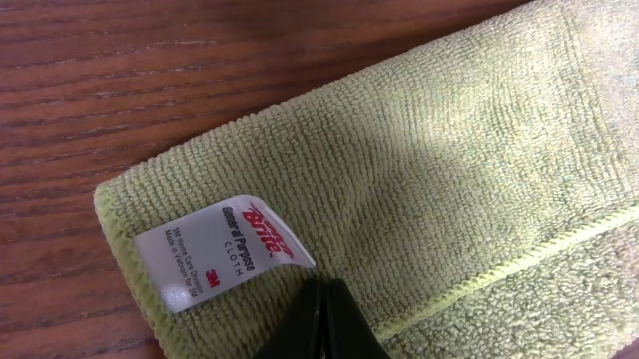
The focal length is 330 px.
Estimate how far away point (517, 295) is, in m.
0.101
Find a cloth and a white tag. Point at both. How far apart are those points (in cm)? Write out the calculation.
Cloth: pixel (442, 170), depth ≈ 10.3 cm
White tag: pixel (205, 252), depth ≈ 8.7 cm
Offset across the image ≈ 7.3 cm
Depth offset = 10.3 - 8.7 = 1.6 cm
Straight-line distance = √(offset across the image² + depth offset²) = √(7.3² + 1.6²) = 7.5 cm
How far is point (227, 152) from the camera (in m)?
0.094
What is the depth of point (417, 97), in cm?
10.2
